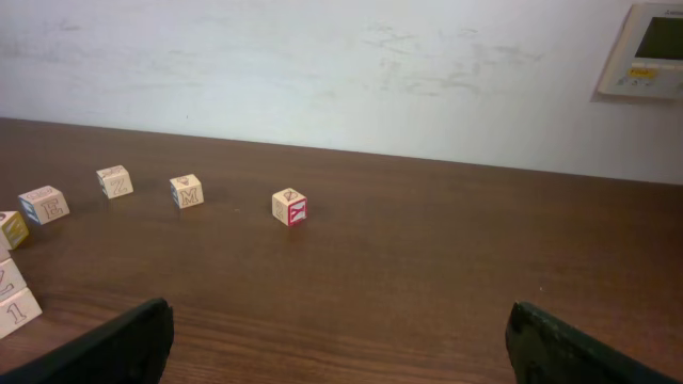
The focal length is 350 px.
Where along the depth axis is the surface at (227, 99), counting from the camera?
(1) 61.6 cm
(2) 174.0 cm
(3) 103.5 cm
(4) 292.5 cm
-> 1
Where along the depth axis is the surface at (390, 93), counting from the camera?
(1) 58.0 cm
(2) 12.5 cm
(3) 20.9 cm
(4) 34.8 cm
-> 1
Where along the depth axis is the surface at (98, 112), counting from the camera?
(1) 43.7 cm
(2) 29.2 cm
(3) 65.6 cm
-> 3
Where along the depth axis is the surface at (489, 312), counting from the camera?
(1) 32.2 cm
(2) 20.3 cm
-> 1
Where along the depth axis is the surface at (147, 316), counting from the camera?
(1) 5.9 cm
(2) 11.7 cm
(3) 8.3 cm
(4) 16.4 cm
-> 3
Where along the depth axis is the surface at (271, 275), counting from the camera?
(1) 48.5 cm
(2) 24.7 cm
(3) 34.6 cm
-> 3
